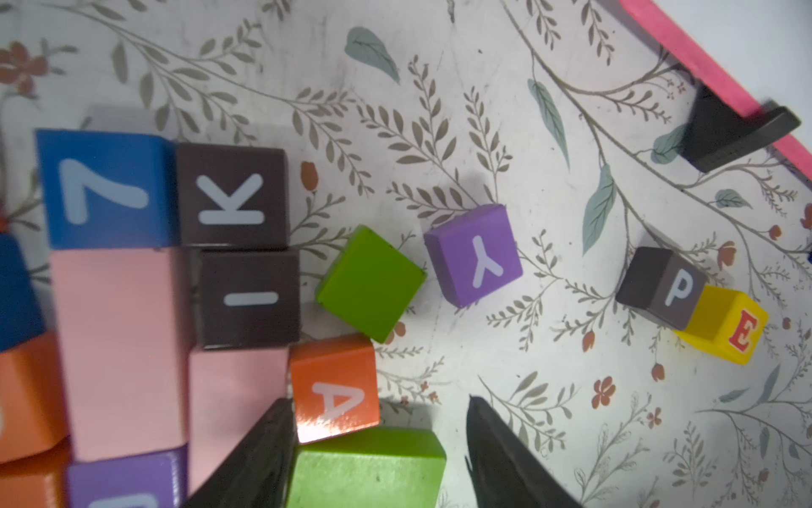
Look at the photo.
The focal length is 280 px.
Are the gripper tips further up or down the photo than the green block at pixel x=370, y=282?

down

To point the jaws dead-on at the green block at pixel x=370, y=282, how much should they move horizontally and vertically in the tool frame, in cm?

0.6 cm left / 3.3 cm up

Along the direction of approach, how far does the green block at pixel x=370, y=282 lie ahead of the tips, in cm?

2.4 cm

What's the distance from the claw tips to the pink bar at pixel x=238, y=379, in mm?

50 mm

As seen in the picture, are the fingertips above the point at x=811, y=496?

yes

